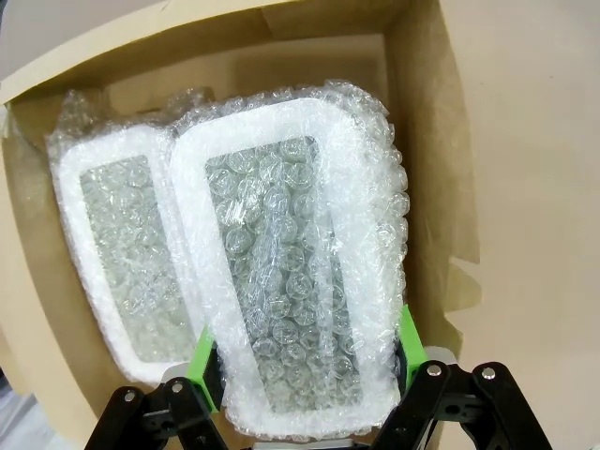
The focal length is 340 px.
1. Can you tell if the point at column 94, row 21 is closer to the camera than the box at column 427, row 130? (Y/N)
N.
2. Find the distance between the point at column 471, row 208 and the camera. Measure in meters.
0.112 meters.
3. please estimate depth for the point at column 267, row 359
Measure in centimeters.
12.7 centimeters.
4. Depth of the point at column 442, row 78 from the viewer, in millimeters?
107 millimeters.
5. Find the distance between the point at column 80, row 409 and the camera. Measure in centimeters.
14.7 centimeters.
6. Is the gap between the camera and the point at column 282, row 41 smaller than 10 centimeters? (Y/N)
N.
